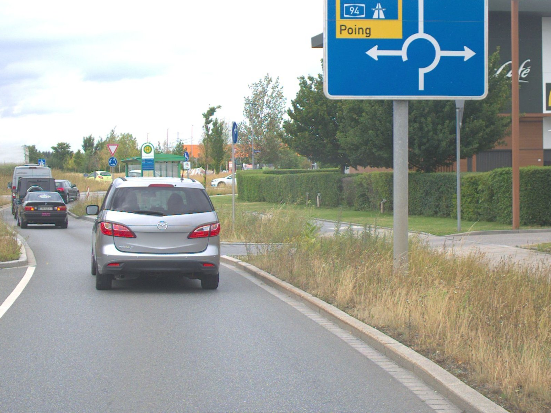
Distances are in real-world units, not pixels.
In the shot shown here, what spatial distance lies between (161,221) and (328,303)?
2.69 metres

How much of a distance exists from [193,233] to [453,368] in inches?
278

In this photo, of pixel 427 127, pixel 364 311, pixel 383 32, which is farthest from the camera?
pixel 427 127

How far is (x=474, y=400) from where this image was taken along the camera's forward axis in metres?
7.97

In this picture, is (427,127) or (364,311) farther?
(427,127)

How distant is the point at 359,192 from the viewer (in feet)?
152

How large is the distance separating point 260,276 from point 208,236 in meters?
3.88

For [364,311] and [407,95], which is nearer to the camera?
[364,311]

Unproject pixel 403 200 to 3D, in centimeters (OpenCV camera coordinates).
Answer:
(440, -22, 4064)

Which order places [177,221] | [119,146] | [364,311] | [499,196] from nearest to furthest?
[364,311]
[177,221]
[499,196]
[119,146]

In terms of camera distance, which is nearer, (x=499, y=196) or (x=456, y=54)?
(x=456, y=54)

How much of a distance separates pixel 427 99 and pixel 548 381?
10213 mm

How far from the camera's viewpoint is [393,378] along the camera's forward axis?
9.36 m

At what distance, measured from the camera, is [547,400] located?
7.57 m

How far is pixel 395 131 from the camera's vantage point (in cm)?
3776

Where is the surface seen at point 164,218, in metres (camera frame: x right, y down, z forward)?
(-1.46, 0.15, 15.58)

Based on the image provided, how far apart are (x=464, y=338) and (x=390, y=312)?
2.74m

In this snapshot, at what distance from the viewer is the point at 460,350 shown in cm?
950

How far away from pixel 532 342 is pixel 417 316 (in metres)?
1.85

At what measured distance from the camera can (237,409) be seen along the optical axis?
26.7 ft

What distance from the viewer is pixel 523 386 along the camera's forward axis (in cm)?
797

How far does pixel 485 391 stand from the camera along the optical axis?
8.26 m

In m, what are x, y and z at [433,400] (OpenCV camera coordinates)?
(1.12, 1.37, 8.38)
